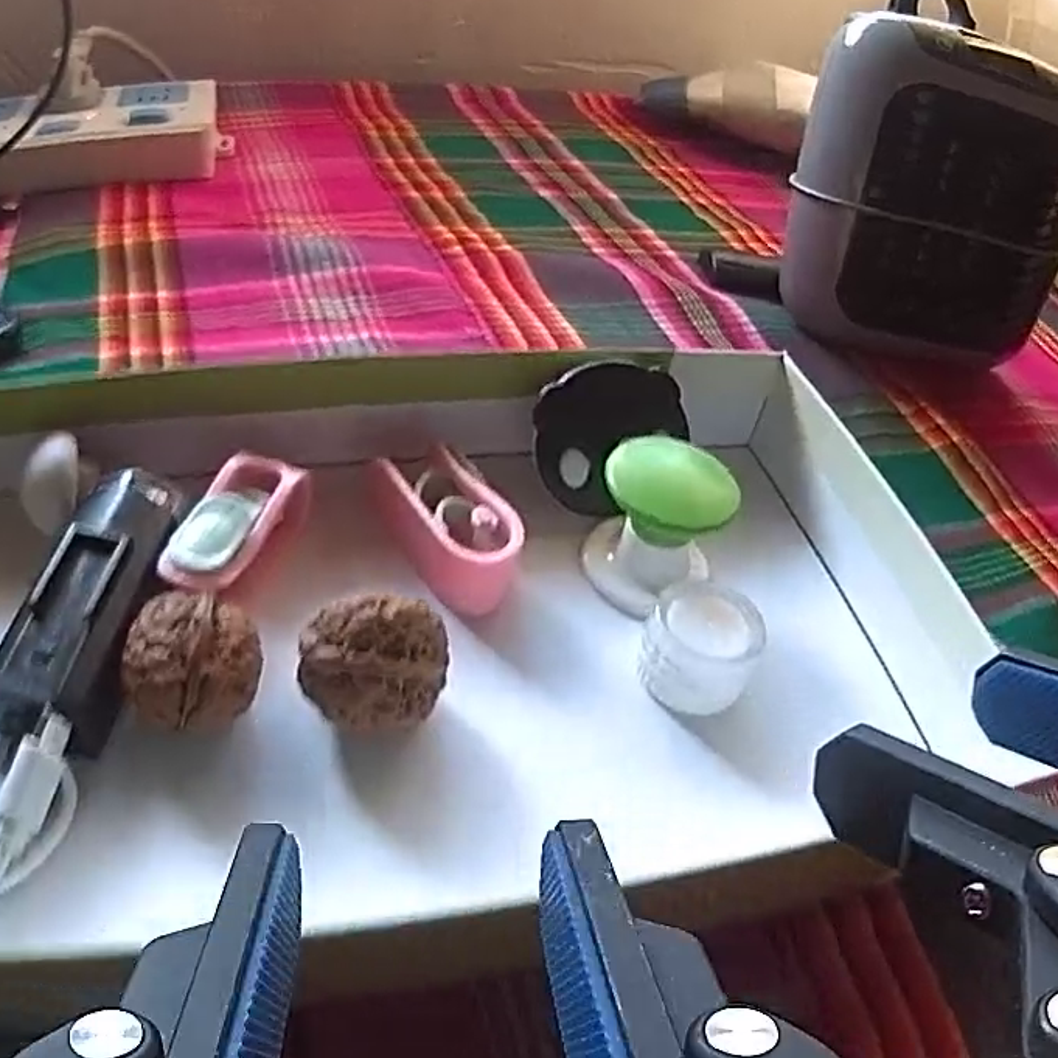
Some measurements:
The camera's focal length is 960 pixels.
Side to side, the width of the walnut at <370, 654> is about 3 centimetres.
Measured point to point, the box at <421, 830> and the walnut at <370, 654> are 4 centimetres apart.
